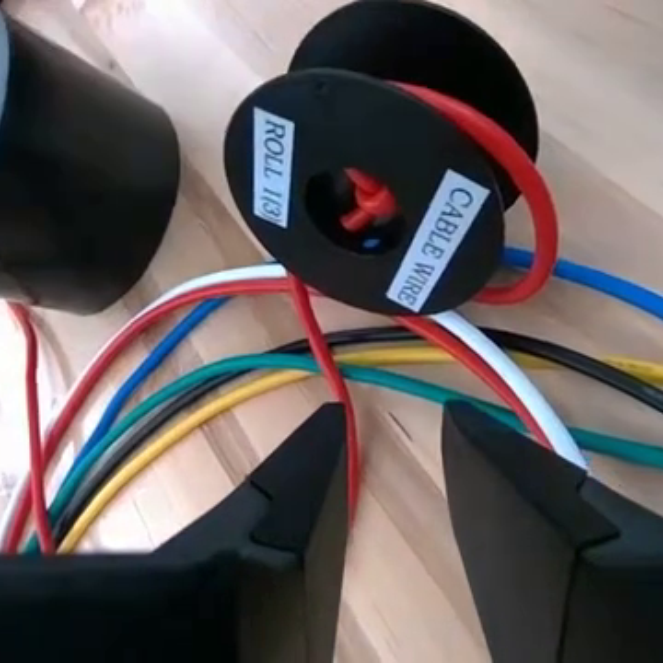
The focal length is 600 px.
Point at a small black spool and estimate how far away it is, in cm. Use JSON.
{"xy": [336, 118], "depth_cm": 11.6}
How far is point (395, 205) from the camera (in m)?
0.128
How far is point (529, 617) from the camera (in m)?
0.071
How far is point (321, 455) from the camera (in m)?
0.081
